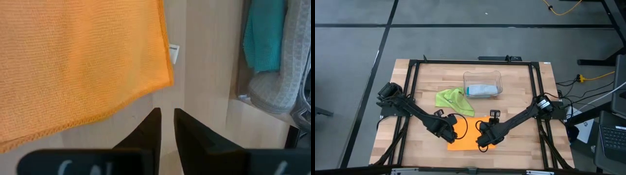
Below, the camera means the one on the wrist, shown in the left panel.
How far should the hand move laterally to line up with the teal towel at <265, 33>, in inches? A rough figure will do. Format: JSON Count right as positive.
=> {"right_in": 5}
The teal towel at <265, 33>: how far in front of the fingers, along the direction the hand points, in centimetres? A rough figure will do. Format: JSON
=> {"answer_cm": 12}
